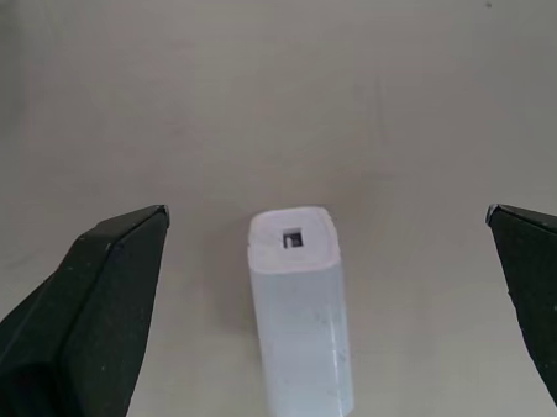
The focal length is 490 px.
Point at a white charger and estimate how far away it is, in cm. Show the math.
Location: (299, 312)
Opposite edges: (255, 322), (346, 313)
Apparent span = sqrt((346 - 255)^2 + (322 - 313)^2) = 91 px
Real span: about 2.3 cm
Distance = focal length * real span / apparent span = 490 * 2.3 / 91 = 12.4 cm
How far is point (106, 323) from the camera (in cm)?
7.0
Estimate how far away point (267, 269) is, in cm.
11.8
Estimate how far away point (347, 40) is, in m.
0.130
